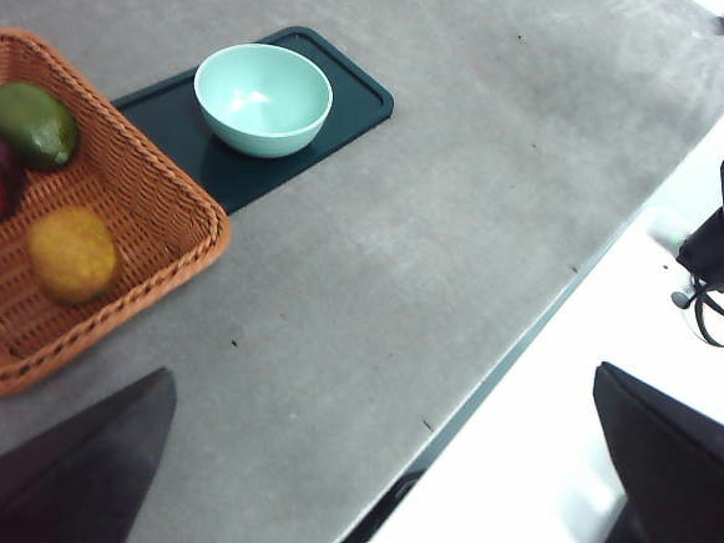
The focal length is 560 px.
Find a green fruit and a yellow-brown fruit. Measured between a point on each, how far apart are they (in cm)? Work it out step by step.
Green fruit: pixel (33, 123), depth ≈ 43.5 cm
Yellow-brown fruit: pixel (72, 253), depth ≈ 38.6 cm
Difference across the image ≈ 11.4 cm
Depth difference = 43.5 - 38.6 = 4.9 cm
Distance = √(difference across the image² + depth difference²) = √(11.4² + 4.9²) = 12.4 cm
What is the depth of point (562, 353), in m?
0.490
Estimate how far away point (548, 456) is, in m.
0.436
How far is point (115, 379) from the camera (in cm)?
39.9
